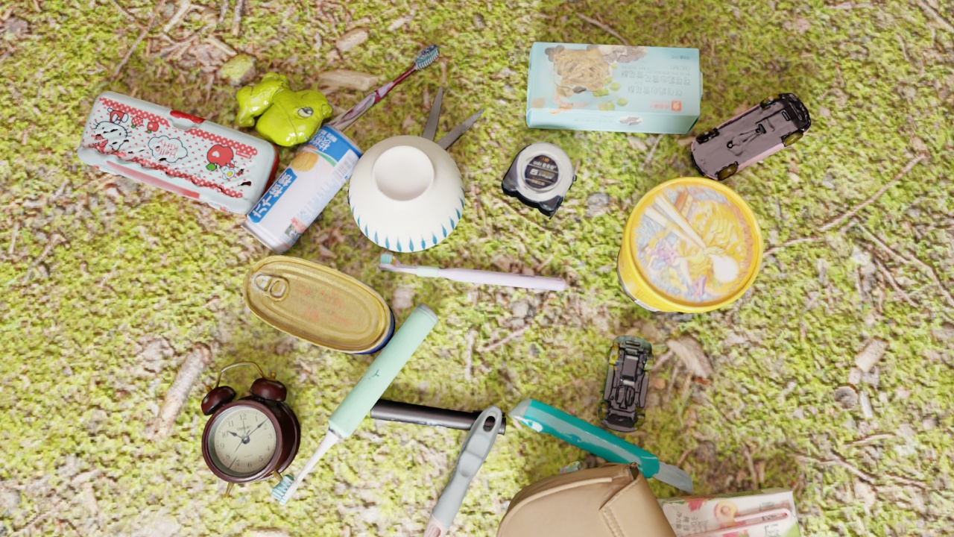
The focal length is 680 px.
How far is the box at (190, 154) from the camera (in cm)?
70.4
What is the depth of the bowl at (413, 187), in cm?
66.7
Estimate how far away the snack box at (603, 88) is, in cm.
70.6
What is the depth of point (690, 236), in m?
0.58
